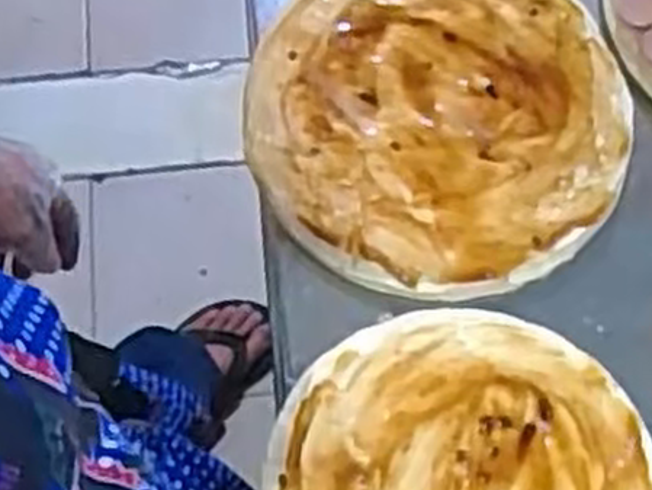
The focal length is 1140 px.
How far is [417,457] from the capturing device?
557 mm

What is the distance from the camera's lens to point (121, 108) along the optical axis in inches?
61.27

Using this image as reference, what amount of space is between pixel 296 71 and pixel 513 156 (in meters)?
0.13

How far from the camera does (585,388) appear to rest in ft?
1.87

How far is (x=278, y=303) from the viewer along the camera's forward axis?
0.60m

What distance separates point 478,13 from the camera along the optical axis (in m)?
0.63

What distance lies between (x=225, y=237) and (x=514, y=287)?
931 mm

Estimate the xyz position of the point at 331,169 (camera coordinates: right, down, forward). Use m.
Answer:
(0.003, -0.040, 0.601)

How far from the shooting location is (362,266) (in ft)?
1.94

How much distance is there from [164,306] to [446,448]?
93.8 centimetres

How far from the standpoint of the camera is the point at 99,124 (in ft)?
5.09

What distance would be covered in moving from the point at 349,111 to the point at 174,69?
3.263ft

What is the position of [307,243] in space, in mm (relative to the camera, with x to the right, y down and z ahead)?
(-10, -1, 597)

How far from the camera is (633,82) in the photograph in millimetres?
623

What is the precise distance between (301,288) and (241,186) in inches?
36.22

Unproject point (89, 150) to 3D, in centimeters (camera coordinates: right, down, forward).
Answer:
(-31.6, -12.6, 153.8)

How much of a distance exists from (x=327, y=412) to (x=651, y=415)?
0.17m

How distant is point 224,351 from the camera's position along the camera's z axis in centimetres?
138.1
